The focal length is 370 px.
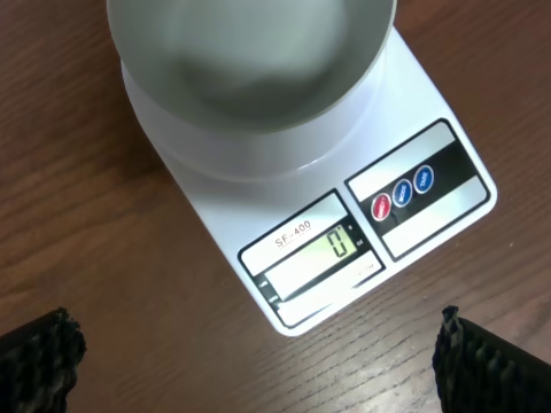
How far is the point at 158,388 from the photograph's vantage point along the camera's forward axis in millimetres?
231

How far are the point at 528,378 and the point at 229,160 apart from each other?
0.142 m

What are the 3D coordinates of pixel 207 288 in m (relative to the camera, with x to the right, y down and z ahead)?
(-0.043, 0.051, 0.232)

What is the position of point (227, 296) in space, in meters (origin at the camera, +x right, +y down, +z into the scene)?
(-0.030, 0.056, 0.232)

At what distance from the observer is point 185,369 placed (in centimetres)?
23.1

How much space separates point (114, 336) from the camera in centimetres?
23.2

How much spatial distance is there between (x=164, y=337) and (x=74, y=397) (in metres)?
0.071

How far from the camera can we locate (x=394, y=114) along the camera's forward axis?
0.692ft

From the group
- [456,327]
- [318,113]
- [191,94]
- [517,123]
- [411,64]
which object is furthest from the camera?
[517,123]

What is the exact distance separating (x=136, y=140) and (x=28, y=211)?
84 mm

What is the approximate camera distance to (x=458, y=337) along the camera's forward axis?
0.287ft

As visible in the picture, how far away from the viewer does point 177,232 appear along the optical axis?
0.233m

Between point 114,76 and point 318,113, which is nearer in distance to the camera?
point 318,113

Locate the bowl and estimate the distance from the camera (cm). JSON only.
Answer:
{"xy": [253, 69], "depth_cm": 19.6}

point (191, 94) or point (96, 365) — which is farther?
point (96, 365)

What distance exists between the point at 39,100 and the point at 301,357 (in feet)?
0.771

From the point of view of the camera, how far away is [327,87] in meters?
0.178

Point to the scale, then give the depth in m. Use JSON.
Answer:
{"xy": [413, 145], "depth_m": 0.212}

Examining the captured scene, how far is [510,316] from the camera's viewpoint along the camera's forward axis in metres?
0.231
